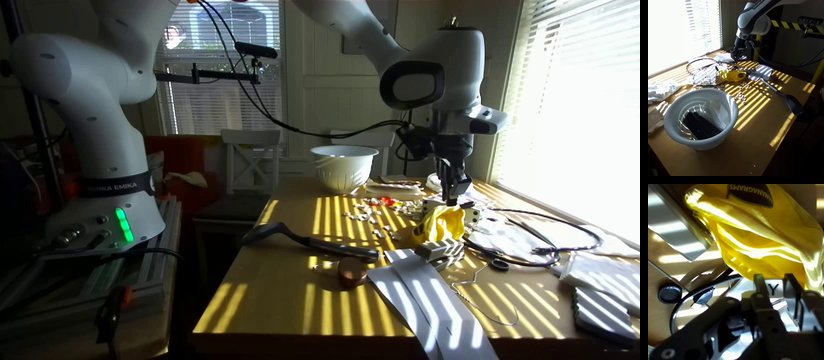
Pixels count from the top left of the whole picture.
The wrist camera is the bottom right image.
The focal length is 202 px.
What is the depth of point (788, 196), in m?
0.225
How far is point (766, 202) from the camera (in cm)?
19.5
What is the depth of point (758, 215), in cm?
19.0
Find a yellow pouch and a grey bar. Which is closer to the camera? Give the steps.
Yellow pouch: pixel (781, 217), depth: about 20.7 cm
Grey bar: pixel (663, 219), depth: about 18.0 cm
Compare the depths: 18.0 < 20.7
Closer to the camera: grey bar
